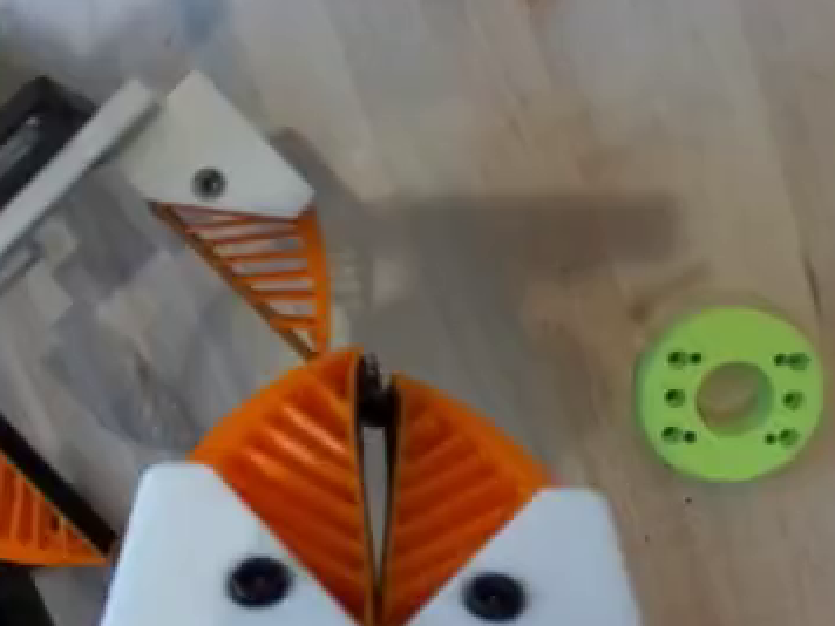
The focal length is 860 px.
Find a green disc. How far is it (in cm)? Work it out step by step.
Position in the image: (728, 371)
Opposite edges: (636, 393), (824, 393)
Size in the image = 824 - 636 = 188 px
True size ~ 9.0 cm
Depth = focal length * true size / size in the image = 860 * 9.0 / 188 = 41.2 cm
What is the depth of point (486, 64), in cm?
41.9
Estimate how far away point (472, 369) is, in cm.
44.6
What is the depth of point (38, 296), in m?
0.451
